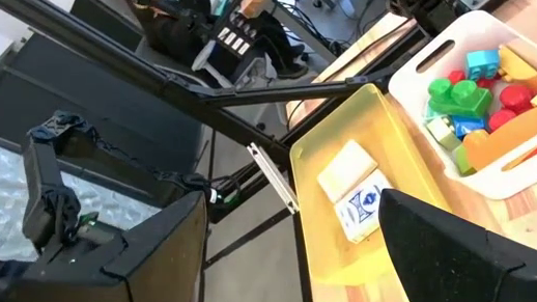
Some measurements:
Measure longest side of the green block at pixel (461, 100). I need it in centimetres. About 7.0 cm
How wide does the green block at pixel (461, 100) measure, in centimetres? About 3.9 cm
